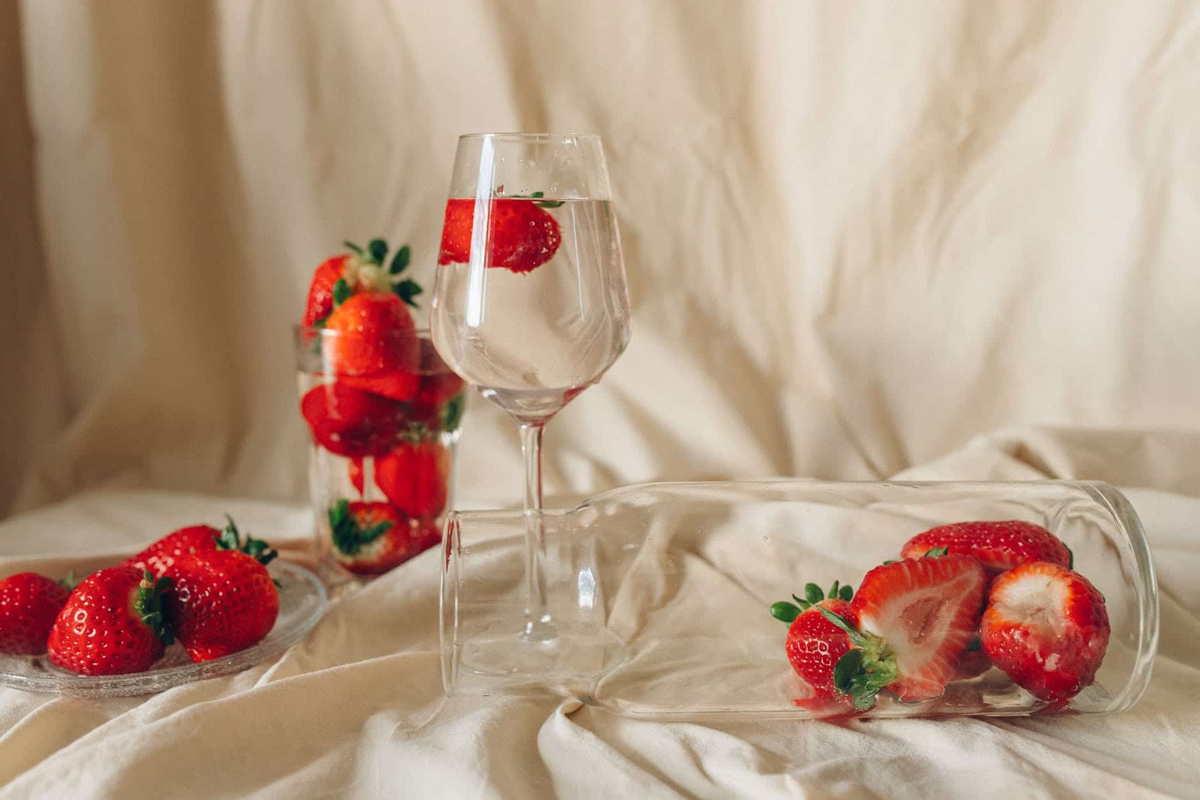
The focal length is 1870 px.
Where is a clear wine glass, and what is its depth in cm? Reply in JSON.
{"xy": [530, 299], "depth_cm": 68.9}
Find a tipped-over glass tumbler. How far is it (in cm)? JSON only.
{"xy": [767, 548], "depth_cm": 71.3}
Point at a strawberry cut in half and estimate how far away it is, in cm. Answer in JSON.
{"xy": [909, 628], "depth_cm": 64.0}
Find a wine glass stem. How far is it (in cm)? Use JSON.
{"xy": [535, 537], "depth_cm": 70.0}
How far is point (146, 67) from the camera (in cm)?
100.1
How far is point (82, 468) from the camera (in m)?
1.031
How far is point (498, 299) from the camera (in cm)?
68.9
